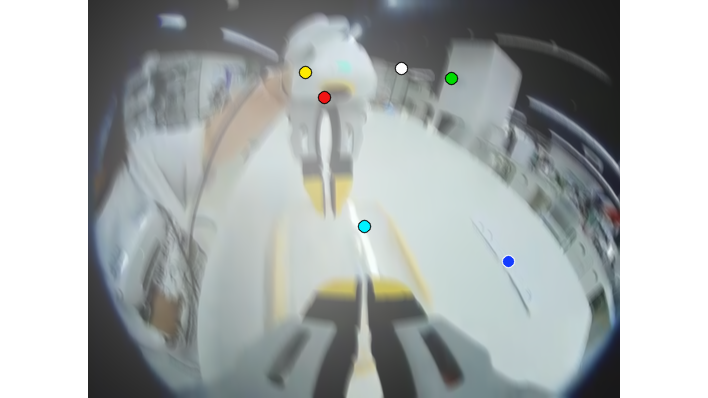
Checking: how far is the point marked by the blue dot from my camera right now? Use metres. 0.296 m
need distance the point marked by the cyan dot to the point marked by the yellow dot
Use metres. 0.258 m
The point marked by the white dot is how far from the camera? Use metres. 4.289 m
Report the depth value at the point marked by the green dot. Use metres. 2.345 m
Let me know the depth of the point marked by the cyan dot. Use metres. 0.311 m
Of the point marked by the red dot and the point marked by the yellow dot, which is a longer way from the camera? the point marked by the red dot
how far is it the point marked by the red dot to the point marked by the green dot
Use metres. 3.544 m
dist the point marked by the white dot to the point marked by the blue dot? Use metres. 6.008 m
